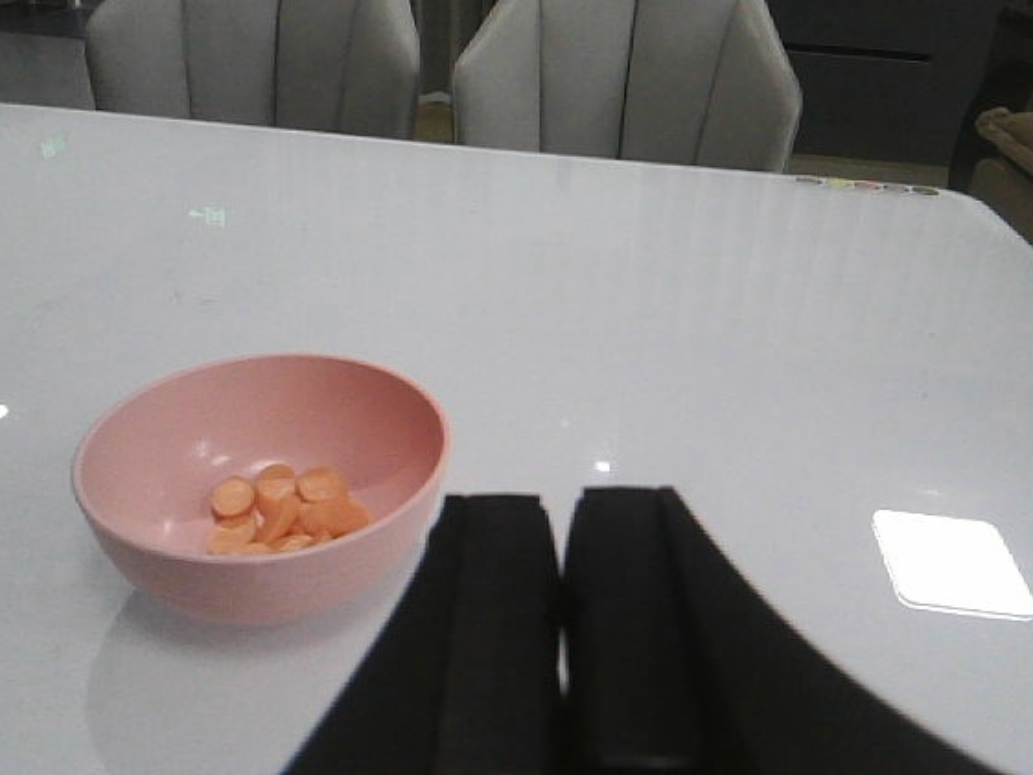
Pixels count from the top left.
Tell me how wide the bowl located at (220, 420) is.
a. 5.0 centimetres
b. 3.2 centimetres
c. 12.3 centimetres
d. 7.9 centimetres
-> c.
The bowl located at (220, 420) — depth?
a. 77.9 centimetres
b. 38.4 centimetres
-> b.
